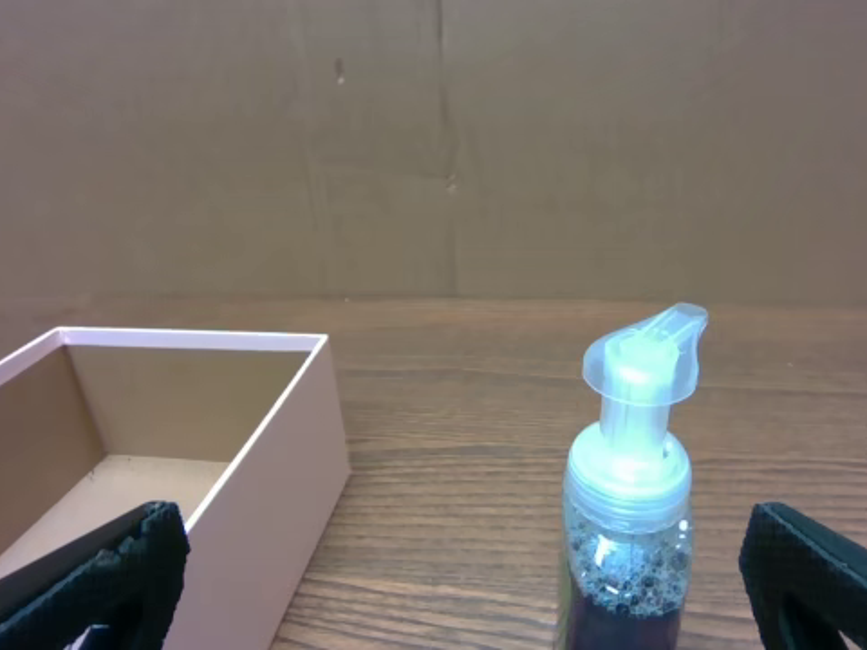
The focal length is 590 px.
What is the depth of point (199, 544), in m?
0.221
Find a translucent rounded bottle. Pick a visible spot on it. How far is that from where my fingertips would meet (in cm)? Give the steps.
Where the fingertips would meet: pixel (454, 537), depth: about 9.5 cm
Translucent rounded bottle: pixel (627, 553), depth: about 18.6 cm
Ahead = object depth - fingertip depth = 18.6 - 9.5 = 9.1 cm
Right of the fingertips: about 5.5 cm
Down from the fingertips: about 3.9 cm
Straight-line distance = sqrt(ahead^2 + right^2 + down^2) = sqrt(9.1^2 + 5.5^2 + 3.9^2) = 11.3 cm
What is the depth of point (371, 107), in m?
0.567
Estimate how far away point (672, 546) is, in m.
0.190
